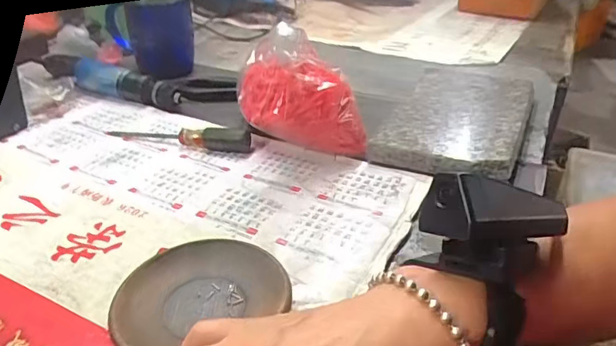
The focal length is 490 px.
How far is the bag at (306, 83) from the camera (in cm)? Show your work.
Edge pixels: (260, 42), (364, 156)
Actual span across the view ≈ 16.0 cm
Span in pixels = √((364 − 260)² + (156 − 42)²) = 154 px
Distance from the camera = focal length × actual span / span in pixels = 490 × 16.0 / 154 = 50.9 cm
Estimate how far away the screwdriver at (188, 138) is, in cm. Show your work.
Edge pixels: (105, 132), (251, 144)
Actual span across the view ≈ 15.9 cm
Span in pixels = √((251 − 105)² + (144 − 132)²) = 146 px
Distance from the camera = focal length × actual span / span in pixels = 490 × 15.9 / 146 = 53.4 cm
